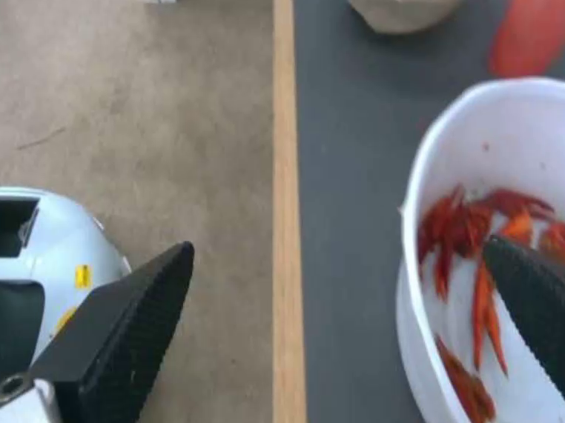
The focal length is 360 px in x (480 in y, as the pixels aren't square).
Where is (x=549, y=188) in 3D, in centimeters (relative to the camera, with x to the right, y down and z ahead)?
(22.7, -1.5, 28.8)

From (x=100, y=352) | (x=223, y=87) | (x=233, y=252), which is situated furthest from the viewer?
(x=223, y=87)

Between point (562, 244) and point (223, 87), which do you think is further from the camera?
point (223, 87)

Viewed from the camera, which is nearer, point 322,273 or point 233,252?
point 322,273

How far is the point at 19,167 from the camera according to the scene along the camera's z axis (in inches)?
47.64

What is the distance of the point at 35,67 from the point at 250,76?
0.761 meters

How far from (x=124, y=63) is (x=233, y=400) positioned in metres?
0.981

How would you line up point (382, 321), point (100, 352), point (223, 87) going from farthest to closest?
point (223, 87) → point (382, 321) → point (100, 352)

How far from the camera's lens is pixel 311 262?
295mm

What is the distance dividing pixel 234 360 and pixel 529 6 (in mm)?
927

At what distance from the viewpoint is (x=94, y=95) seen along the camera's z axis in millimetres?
1308

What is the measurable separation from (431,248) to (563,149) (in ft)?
0.384

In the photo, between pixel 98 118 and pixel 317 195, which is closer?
pixel 317 195

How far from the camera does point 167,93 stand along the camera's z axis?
4.320 feet

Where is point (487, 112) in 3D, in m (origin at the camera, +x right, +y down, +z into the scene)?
(0.154, -0.056, 0.257)

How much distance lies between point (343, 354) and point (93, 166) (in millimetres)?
1170

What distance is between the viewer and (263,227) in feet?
3.846

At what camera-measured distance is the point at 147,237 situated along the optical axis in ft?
3.746

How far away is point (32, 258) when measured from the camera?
2.714ft

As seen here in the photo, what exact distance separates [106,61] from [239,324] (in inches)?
34.95

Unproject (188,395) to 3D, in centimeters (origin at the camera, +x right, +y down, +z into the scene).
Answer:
(-25.3, 37.8, 99.8)

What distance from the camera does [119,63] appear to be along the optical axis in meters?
1.358

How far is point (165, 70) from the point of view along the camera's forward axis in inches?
53.24
